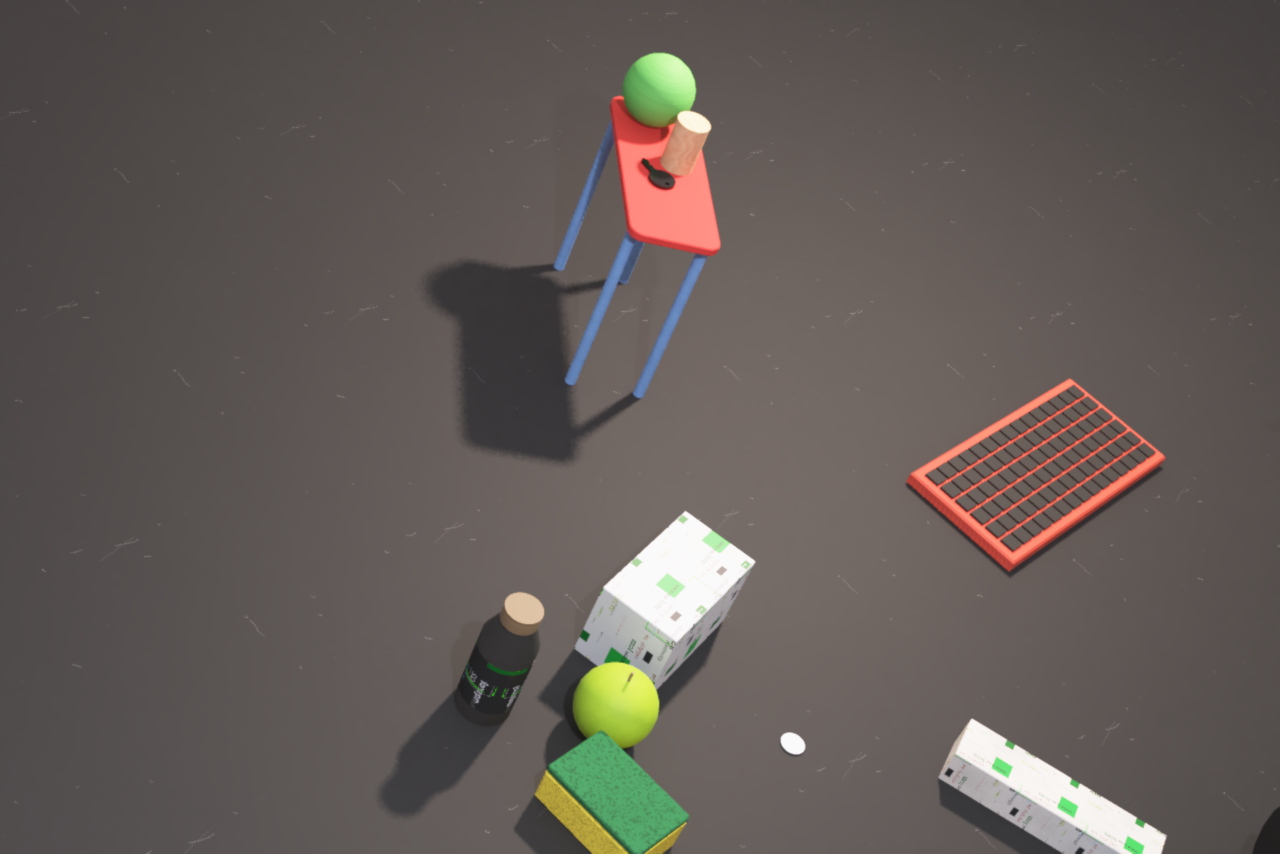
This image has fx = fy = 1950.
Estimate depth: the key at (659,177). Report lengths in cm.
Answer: 174
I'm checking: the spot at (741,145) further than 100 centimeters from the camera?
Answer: yes
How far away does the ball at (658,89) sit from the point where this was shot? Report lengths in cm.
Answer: 175
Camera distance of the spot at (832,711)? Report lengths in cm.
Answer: 161
